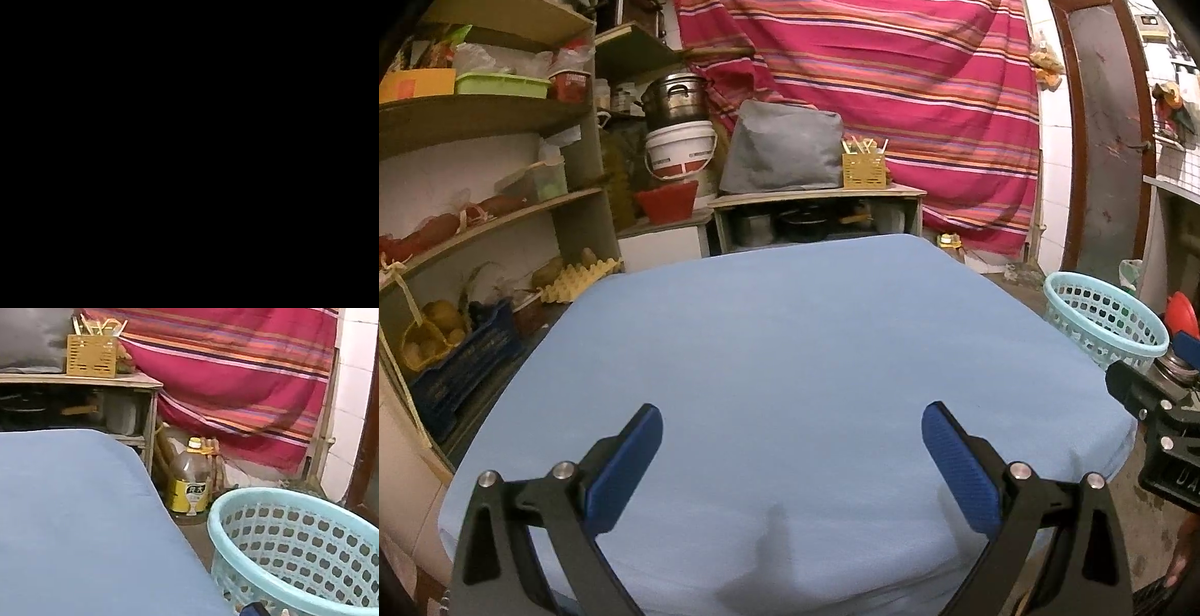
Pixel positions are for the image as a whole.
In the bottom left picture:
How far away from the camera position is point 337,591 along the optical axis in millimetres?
458

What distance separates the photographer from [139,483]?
483mm

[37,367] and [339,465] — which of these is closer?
[37,367]

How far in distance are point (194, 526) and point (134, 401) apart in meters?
0.567

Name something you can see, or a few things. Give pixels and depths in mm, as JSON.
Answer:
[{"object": "yellow-labelled bottle", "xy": [193, 485], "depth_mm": 1424}, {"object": "yellow slotted holder", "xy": [93, 353], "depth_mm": 1064}, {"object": "light turquoise perforated basket", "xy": [314, 567], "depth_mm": 487}]

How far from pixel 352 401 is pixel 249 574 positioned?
180.4 centimetres

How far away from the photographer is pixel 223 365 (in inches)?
62.18

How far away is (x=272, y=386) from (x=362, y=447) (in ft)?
1.903

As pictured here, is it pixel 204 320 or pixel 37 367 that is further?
pixel 204 320

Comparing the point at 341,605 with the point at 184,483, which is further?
the point at 184,483

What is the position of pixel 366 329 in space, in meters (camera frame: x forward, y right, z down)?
(1.675, 0.971, -0.695)

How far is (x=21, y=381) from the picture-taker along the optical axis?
98.0 centimetres

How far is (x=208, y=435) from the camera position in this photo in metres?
1.664

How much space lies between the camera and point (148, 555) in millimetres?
329

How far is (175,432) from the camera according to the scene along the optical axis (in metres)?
1.569

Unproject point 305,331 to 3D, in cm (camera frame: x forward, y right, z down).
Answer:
(163.7, 58.8, -62.3)

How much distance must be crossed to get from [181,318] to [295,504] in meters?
1.181

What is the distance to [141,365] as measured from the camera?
1457 millimetres
